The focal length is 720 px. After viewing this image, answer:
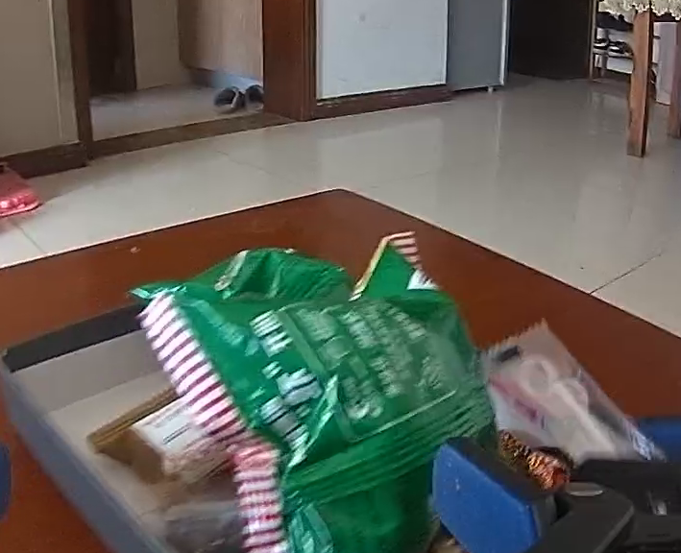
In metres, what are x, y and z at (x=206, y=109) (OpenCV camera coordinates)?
(-0.563, -0.720, 2.971)

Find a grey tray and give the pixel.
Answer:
(72, 445)

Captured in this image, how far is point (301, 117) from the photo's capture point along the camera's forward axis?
2.889 metres

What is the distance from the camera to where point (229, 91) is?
10.117 feet

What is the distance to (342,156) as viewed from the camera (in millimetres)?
2399

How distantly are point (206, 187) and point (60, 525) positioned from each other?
188.5cm

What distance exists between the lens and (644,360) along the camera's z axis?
1.391 feet

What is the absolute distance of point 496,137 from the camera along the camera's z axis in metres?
2.745

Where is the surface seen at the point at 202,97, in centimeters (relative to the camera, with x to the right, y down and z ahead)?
(-64.2, -85.4, 326.3)

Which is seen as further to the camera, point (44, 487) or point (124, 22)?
point (124, 22)

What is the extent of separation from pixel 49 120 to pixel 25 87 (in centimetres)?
14.8

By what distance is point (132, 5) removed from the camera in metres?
3.313

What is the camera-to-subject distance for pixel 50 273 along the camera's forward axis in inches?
19.19

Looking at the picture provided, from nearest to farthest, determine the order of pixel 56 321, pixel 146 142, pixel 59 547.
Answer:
pixel 59 547
pixel 56 321
pixel 146 142

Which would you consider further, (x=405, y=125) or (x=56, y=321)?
(x=405, y=125)

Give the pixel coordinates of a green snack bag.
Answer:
(341,407)

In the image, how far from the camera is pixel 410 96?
3.321 metres

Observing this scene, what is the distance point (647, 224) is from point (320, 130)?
134.2 cm

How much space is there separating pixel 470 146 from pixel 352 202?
6.802 ft
